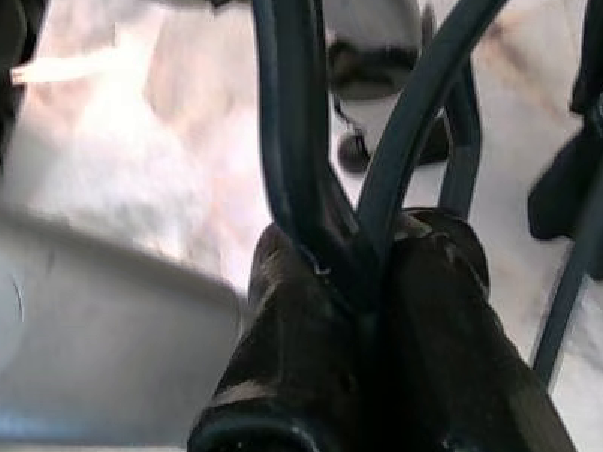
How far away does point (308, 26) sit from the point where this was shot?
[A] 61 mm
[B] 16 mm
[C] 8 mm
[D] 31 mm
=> [A] 61 mm
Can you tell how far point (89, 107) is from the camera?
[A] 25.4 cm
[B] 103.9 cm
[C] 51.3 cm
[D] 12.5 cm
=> [B] 103.9 cm
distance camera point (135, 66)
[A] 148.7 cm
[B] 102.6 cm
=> [B] 102.6 cm
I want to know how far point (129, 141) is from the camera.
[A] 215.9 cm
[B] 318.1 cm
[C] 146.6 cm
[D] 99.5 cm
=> [D] 99.5 cm
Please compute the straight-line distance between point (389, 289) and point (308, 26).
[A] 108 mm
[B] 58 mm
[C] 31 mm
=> [C] 31 mm
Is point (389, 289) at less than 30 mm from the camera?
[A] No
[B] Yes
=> [A] No
